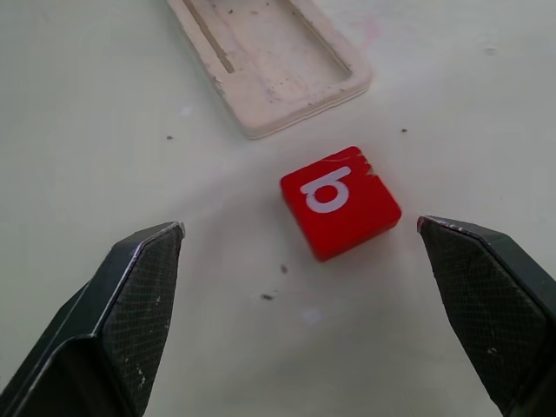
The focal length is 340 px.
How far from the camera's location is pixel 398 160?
12.8 cm

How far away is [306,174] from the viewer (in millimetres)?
119

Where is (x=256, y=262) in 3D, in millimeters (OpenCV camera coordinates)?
(-6, 19, 115)

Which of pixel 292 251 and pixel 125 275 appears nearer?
pixel 125 275

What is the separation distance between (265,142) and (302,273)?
0.181 feet

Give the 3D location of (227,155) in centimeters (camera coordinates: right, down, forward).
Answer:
(-1.9, -2.0, 13.6)

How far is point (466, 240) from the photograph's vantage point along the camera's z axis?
0.254 feet

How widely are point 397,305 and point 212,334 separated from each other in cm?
5.6

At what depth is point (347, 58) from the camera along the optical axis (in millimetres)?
149

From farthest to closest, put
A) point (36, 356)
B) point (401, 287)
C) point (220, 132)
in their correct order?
point (220, 132), point (401, 287), point (36, 356)

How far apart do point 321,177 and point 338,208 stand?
13 millimetres

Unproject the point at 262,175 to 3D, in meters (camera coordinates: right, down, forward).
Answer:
(-0.004, -0.012, 0.131)

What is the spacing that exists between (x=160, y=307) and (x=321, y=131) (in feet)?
0.297

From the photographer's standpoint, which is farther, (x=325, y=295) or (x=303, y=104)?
(x=303, y=104)

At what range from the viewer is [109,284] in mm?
64

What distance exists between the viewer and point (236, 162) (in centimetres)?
13.4

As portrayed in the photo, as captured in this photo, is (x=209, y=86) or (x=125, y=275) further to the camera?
(x=209, y=86)

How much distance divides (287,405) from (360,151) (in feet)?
0.273

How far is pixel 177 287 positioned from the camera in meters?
0.110

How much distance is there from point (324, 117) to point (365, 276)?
0.218 ft

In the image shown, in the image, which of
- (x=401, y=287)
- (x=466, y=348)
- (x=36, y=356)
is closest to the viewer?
(x=36, y=356)

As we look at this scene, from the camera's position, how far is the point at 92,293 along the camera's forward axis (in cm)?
6.3

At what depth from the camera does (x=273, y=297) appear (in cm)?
11.0
